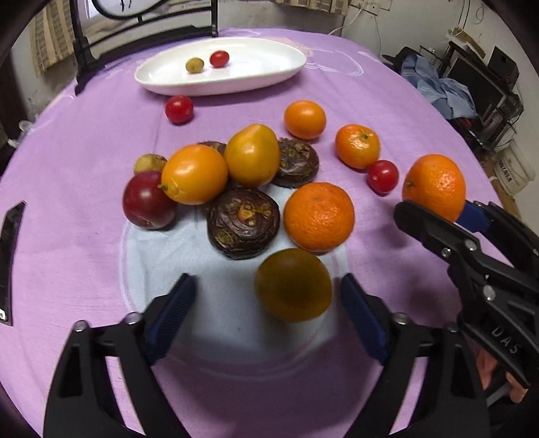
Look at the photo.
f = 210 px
Operator: If you cropped rows off the bottom of the photo one at a time, which of the yellow-green fruit seen at (292, 282) or the red cherry tomato seen at (178, 108) would disappear first?
Robot: the yellow-green fruit
Operator: To centre the red cherry tomato seen at (178, 108), which direction would be productive to pan, left or right?
Robot: left
Operator: As the camera sees it, on which side, right or left, is the red cherry tomato seen at (178, 108) free to be touched without a sideways swipe also catching the yellow-green fruit seen at (292, 282)?
Robot: left
